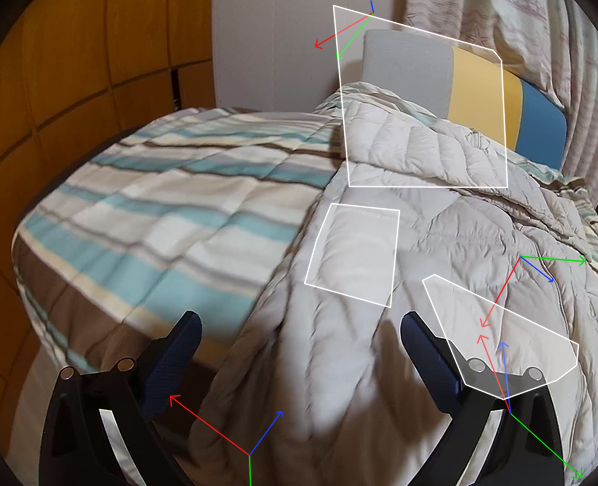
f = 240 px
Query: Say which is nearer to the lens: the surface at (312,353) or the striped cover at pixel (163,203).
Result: surface at (312,353)
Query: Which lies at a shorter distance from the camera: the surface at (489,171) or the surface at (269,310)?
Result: surface at (269,310)
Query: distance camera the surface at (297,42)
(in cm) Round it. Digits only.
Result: 99
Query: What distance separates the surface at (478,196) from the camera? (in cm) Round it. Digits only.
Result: 23
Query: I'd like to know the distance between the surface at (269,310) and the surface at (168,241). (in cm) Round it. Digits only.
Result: 14
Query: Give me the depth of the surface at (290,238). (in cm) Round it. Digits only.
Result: 21
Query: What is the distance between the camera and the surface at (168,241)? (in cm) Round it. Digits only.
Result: 21
